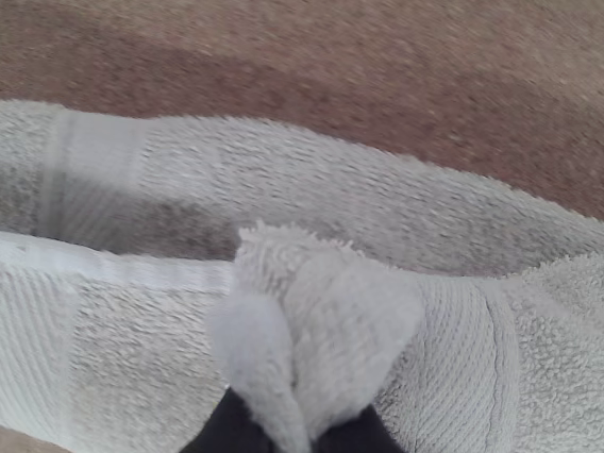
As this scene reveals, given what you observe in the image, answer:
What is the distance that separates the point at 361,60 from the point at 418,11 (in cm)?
2.5

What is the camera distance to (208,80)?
0.161m

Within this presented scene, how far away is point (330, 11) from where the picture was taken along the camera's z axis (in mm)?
161

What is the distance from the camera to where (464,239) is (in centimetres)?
15.5

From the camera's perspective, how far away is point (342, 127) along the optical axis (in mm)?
162

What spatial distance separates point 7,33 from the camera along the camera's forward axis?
15.9 centimetres

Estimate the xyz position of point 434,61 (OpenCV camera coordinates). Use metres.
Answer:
(0.039, -0.049, 0.162)

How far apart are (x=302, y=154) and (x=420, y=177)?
0.033 m

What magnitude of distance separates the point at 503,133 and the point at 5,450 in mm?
191

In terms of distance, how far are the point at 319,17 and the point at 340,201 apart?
0.180 ft

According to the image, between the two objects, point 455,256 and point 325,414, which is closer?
point 325,414

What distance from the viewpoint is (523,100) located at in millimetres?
162

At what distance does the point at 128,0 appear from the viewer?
0.159 meters

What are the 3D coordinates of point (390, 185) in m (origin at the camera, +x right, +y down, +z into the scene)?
(0.024, -0.011, 0.155)

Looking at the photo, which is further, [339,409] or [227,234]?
[227,234]

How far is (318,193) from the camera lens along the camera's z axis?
0.507 feet

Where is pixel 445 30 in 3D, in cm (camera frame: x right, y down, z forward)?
(4.2, -5.9, 16.1)

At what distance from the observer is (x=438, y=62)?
0.162 metres

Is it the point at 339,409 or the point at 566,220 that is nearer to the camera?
the point at 339,409

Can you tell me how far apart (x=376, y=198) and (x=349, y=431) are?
9.6 centimetres

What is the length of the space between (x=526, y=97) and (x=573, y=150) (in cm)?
2.2
